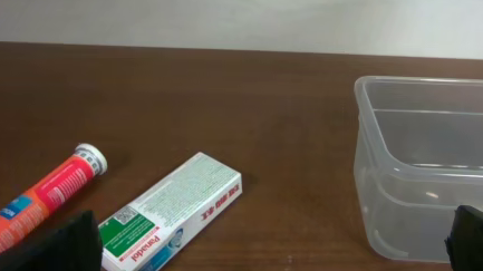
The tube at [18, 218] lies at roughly 27.6 centimeters from the camera.
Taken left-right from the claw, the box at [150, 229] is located 9.5 centimeters to the left.
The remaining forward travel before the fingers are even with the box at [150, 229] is 12.7 centimeters.
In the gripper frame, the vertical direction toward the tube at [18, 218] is down.
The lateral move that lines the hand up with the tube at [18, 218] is 20.0 centimeters to the left.
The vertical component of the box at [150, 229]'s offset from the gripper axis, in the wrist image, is 13.1 centimeters down.
